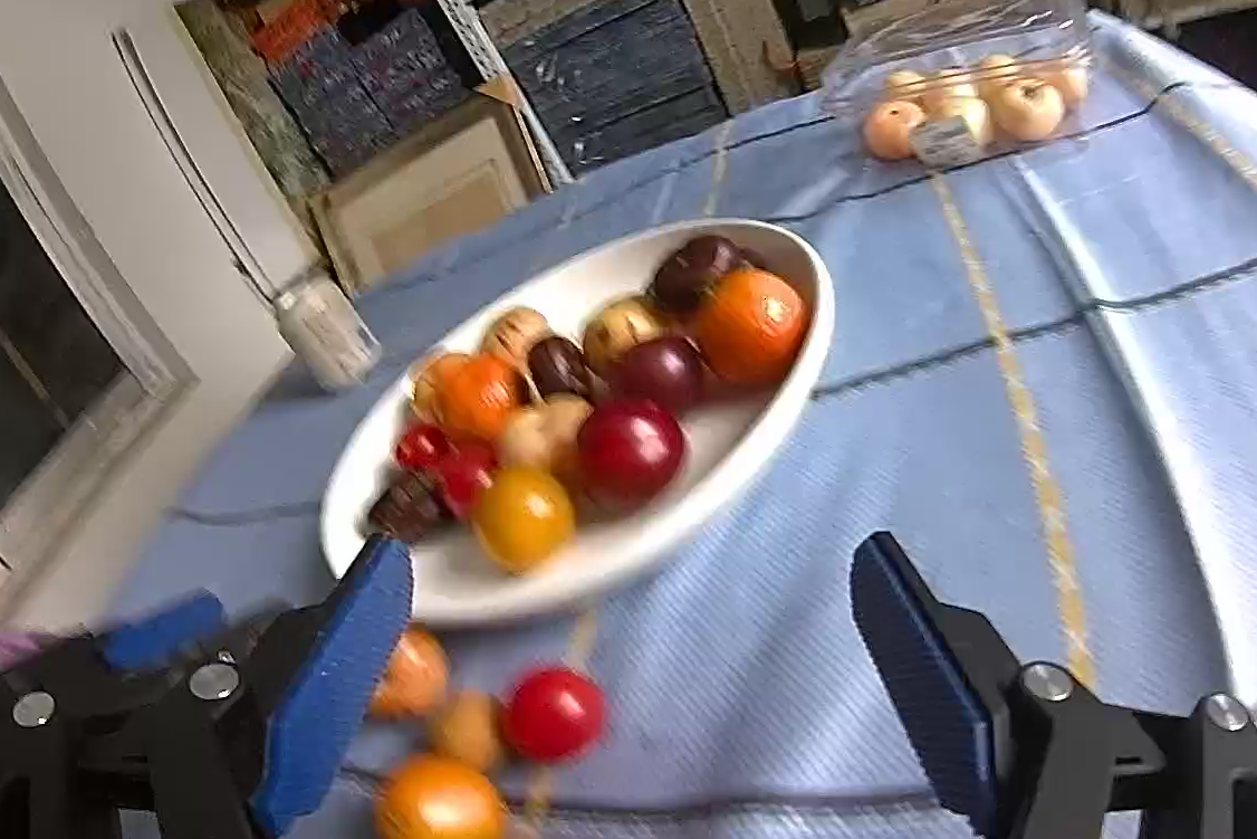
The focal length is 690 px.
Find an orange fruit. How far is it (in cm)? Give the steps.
Position in the image: (754, 318)
Edges: (724, 379), (776, 276)
Apparent size = sqrt((776 - 724)^2 + (379 - 276)^2) = 115 px
True size ≈ 4.5 cm
Depth = focal length * true size / apparent size = 690 * 4.5 / 115 = 27.0 cm
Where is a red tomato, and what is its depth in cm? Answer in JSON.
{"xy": [549, 716], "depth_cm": 18.0}
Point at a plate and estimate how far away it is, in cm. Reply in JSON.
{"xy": [617, 273], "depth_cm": 40.1}
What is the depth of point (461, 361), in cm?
36.0
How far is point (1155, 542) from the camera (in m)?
0.144
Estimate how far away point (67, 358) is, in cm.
113.9
